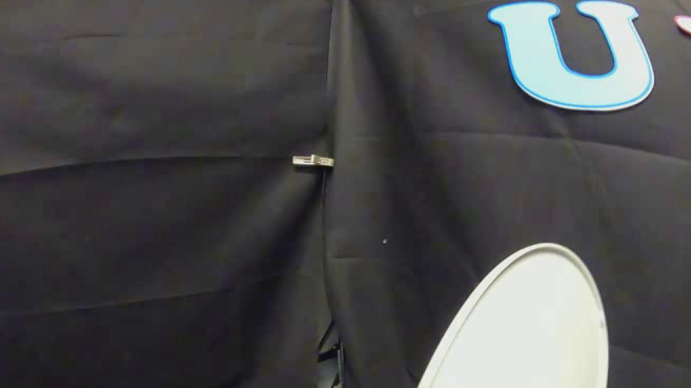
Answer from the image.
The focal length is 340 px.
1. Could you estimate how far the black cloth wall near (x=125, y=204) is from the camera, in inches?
25.8 in.
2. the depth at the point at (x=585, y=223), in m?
Around 0.499 m.
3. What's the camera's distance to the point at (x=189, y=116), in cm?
Somewhere near 71.3 cm.
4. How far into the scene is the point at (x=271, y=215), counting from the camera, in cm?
83.6 cm.
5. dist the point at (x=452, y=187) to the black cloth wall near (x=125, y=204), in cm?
Around 72.0 cm.
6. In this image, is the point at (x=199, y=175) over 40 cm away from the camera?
yes
